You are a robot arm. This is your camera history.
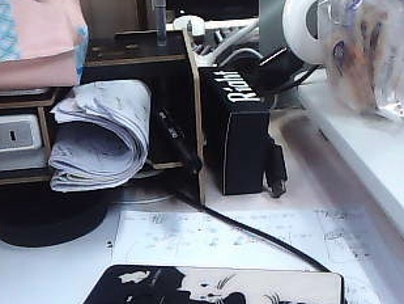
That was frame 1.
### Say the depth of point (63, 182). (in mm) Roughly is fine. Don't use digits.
four hundred seventy-seven millimetres

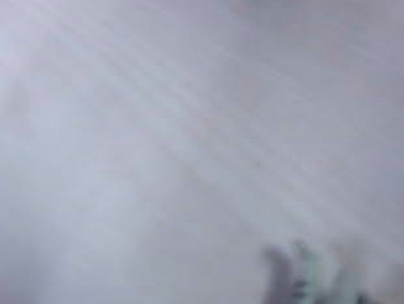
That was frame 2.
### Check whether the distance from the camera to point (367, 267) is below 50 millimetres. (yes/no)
no

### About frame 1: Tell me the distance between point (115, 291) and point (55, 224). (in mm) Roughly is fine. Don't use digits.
one hundred eight millimetres

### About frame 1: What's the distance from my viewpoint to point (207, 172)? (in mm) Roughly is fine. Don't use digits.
five hundred ninety-one millimetres

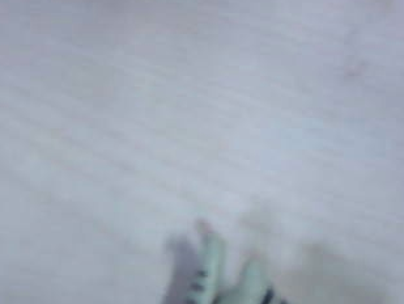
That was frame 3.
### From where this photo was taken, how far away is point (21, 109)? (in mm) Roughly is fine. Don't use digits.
one hundred twenty-nine millimetres

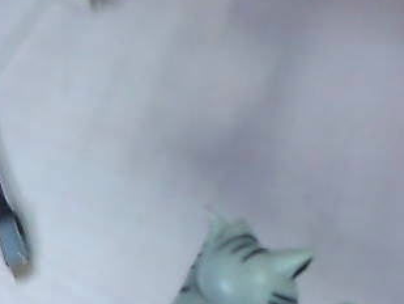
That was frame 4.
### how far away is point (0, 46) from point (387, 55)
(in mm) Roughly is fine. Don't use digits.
two hundred millimetres

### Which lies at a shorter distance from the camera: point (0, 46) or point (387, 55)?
point (387, 55)

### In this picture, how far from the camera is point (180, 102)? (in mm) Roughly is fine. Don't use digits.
two hundred seventy-six millimetres

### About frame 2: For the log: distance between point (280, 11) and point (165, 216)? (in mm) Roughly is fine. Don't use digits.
sixty-two millimetres

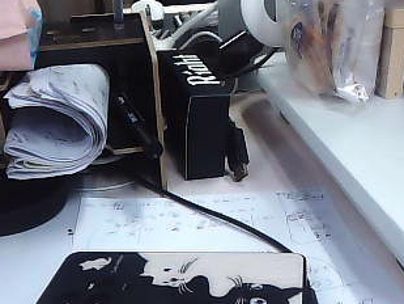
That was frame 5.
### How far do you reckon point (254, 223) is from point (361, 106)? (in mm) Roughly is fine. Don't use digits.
one hundred sixty-one millimetres

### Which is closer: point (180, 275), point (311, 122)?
point (180, 275)

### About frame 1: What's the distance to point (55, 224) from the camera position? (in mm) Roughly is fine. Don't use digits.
four hundred seventy-seven millimetres

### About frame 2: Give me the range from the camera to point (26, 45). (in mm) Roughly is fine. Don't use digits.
one hundred seventy-five millimetres

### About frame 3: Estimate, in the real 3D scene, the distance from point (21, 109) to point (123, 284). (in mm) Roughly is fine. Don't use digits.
forty-four millimetres

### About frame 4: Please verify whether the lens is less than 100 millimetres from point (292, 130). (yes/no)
no

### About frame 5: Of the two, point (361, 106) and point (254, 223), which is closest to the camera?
point (254, 223)

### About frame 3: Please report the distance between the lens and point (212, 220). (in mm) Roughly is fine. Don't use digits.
one hundred fifteen millimetres

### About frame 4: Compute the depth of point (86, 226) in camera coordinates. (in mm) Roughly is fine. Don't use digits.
two hundred sixty-four millimetres

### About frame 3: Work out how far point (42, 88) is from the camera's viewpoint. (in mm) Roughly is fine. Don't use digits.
one hundred twenty-nine millimetres

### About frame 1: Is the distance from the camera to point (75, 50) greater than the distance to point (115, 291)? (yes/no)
yes

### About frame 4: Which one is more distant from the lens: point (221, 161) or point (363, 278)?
point (221, 161)

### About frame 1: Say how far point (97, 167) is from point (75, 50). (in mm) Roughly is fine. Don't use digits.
ninety-five millimetres

